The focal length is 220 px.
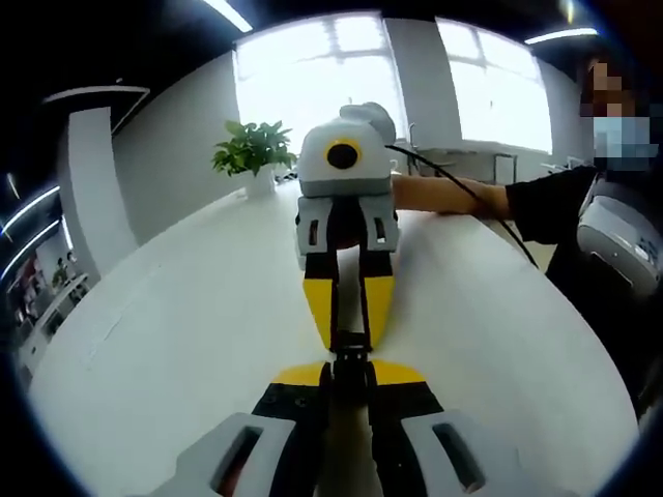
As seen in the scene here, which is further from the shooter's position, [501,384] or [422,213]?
[422,213]

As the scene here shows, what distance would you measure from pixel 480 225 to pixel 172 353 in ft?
1.344

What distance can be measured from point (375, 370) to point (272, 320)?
11.6 cm

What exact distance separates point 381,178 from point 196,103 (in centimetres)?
304.2

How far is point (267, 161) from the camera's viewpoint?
813mm

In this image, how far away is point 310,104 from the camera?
1897 mm

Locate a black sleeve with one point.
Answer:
(554,202)

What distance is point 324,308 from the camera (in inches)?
5.70

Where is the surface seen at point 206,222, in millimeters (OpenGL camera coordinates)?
(-496, 143, -690)

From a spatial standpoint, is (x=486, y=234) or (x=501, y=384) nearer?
(x=501, y=384)

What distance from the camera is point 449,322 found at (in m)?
0.141

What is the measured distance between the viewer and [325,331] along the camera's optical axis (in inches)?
5.50

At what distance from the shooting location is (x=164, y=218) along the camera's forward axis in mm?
2342

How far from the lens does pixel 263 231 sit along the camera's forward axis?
41.8 centimetres

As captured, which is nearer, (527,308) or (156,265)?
(527,308)

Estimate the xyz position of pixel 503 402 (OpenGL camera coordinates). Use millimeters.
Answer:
(89, -78, -76)

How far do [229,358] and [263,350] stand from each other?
31 millimetres

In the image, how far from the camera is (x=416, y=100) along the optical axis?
172.4 centimetres
